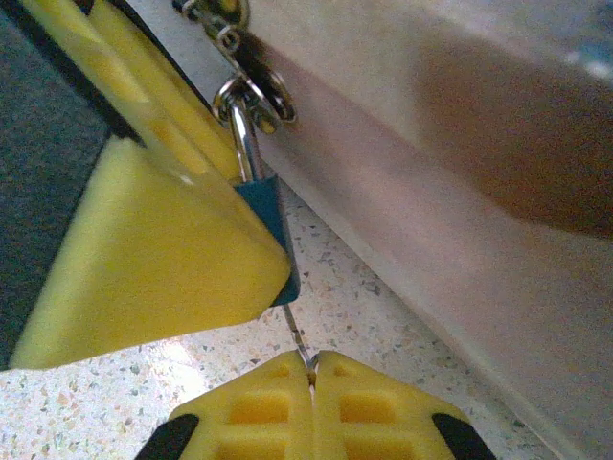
est. distance the padlock located at (275, 221) to the spot at pixel (194, 379): 4 in.
range to the padlock located at (275, 221): 3 in.
the spot at pixel (171, 93) depth estimate: 3 in.
